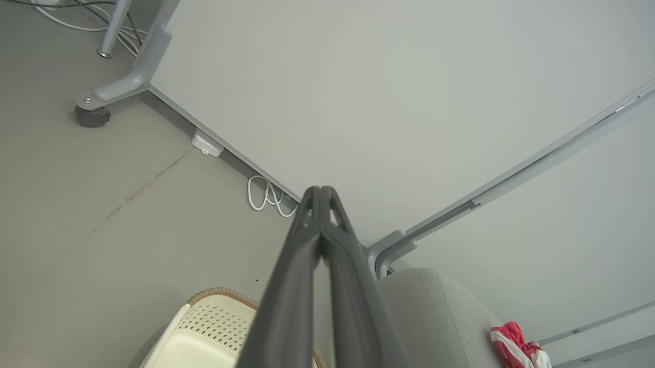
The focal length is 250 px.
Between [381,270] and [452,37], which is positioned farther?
[381,270]

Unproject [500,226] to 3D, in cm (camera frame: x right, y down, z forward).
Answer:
(62.3, 18.1, 88.8)

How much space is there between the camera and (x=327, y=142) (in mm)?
763

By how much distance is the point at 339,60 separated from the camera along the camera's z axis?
635 mm

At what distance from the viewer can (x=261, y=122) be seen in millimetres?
742

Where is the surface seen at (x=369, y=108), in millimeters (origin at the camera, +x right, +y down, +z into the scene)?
(118, -190, 696)

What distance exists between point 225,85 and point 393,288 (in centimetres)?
73.0

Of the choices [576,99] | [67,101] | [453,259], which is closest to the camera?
[67,101]

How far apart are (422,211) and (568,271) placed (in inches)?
27.58

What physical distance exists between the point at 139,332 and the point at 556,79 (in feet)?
3.51

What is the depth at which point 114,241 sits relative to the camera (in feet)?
1.57

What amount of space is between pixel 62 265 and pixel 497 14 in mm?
998

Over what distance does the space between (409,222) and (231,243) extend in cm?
60.9

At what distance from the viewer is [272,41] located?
0.62 metres

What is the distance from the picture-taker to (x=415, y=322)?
0.57 metres

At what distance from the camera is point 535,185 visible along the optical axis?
788 millimetres

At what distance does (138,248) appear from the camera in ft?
1.65

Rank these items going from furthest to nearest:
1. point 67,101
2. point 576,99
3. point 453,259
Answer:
point 453,259, point 576,99, point 67,101

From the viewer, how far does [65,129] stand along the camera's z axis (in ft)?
1.75

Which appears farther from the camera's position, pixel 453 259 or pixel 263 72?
pixel 453 259

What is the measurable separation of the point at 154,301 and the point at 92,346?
109 mm

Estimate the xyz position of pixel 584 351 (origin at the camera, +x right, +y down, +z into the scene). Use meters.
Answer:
(1.188, 0.815, 1.072)
